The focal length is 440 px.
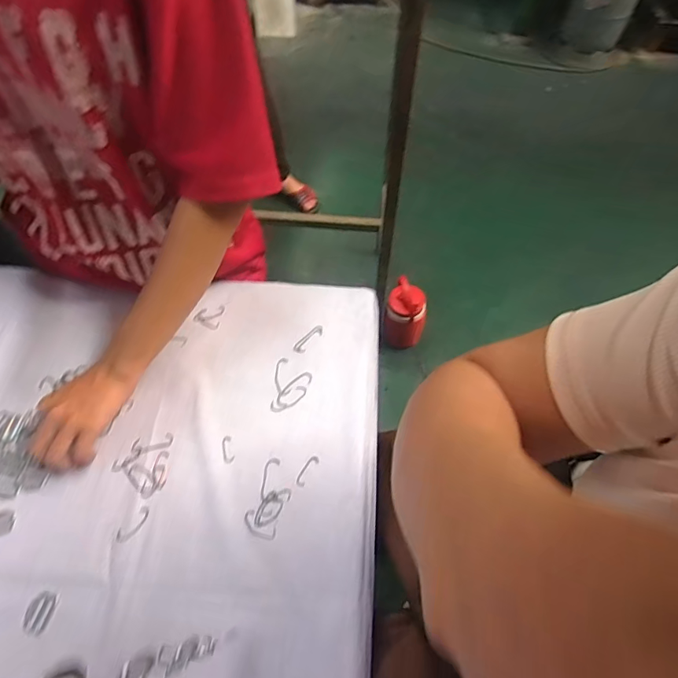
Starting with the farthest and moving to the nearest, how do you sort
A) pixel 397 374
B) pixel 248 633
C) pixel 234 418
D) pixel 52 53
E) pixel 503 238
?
pixel 503 238 > pixel 397 374 > pixel 234 418 > pixel 248 633 > pixel 52 53

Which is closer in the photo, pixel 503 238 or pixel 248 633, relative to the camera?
pixel 248 633

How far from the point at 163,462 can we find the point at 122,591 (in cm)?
12.7

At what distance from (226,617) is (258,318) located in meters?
0.340

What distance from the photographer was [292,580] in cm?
43.9

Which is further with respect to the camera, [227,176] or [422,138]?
[422,138]

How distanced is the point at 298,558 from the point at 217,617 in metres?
0.089

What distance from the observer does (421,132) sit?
1974mm

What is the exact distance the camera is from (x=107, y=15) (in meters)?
0.341

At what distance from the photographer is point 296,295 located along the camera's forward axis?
0.612 m

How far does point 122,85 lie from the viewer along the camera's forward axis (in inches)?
15.06

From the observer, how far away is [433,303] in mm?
1717

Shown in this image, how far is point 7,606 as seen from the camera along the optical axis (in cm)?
42.7

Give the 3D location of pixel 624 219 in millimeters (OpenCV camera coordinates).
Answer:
(1244, -522, 1935)

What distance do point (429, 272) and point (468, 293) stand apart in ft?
0.583

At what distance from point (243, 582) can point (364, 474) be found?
0.162 m

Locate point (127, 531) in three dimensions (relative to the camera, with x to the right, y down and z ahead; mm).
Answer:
(-220, 199, 461)

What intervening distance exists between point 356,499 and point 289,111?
6.931 ft

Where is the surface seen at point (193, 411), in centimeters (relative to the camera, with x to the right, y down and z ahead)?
(-17.2, 8.6, 52.4)

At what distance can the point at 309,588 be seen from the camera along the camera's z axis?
43.5cm

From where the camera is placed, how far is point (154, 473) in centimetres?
49.1

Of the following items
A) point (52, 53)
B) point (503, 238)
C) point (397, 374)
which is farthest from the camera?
point (503, 238)

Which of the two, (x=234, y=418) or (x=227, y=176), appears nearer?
(x=227, y=176)
